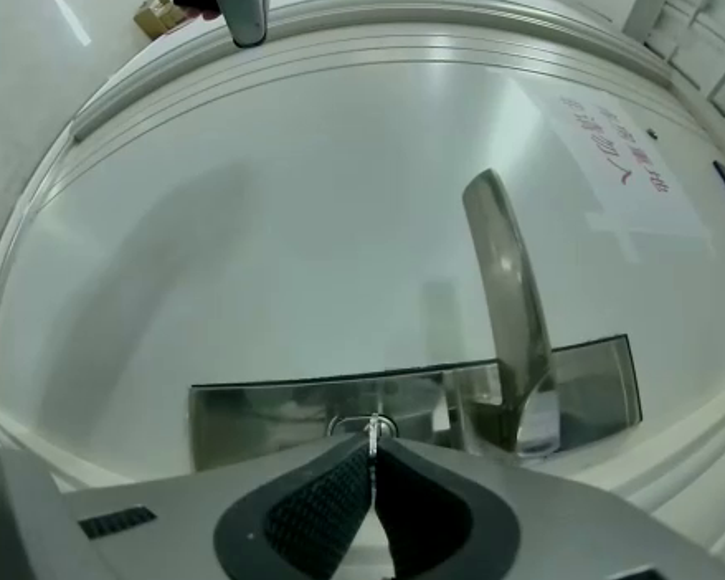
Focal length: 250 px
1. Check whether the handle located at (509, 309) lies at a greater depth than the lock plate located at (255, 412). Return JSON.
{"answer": false}
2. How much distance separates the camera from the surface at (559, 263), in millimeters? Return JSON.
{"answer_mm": 163}
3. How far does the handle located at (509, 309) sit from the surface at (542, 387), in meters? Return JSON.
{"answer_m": 0.035}
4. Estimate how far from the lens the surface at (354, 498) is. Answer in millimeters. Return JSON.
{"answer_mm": 72}
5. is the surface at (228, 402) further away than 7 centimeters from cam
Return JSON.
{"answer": true}
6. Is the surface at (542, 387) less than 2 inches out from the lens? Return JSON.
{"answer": false}
